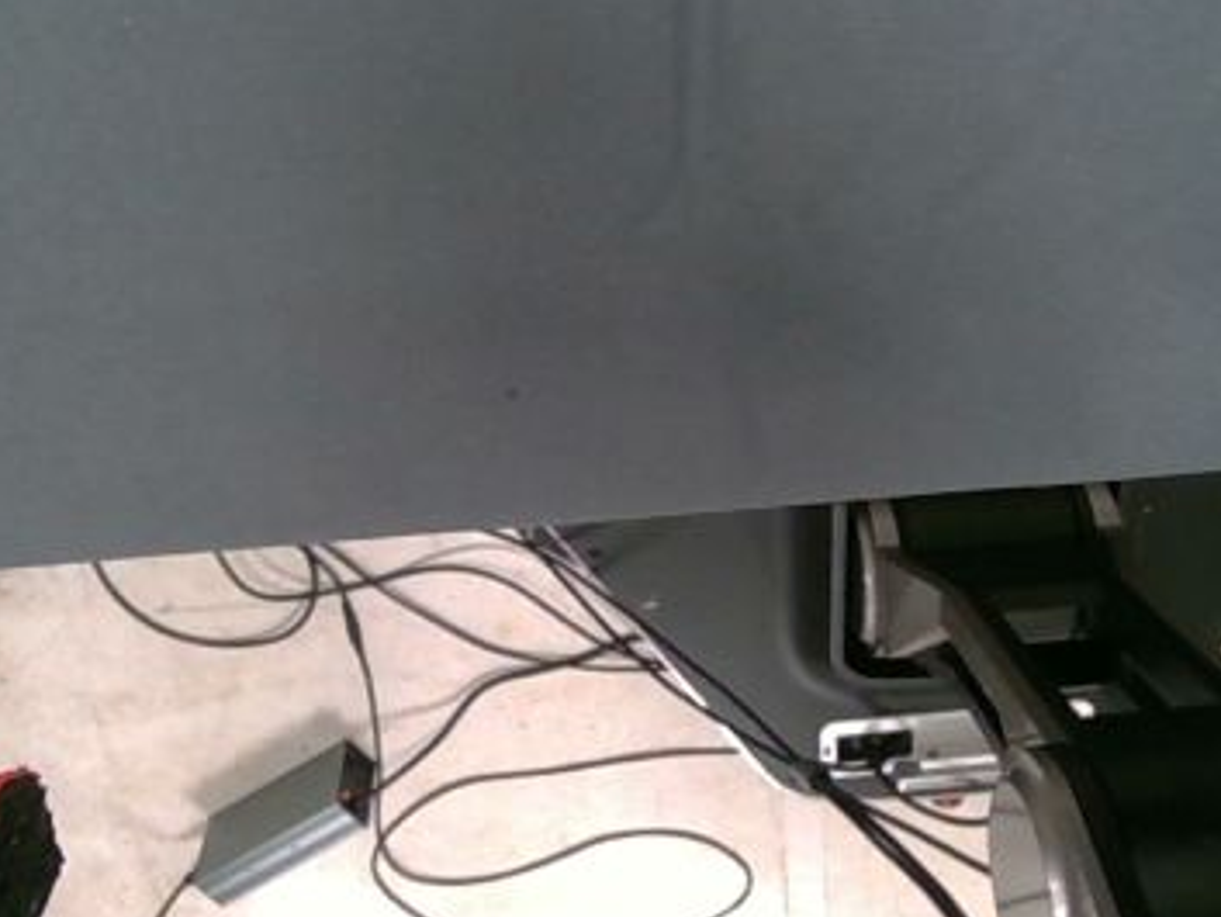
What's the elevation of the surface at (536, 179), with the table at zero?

0.00 metres

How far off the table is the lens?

0.23 metres

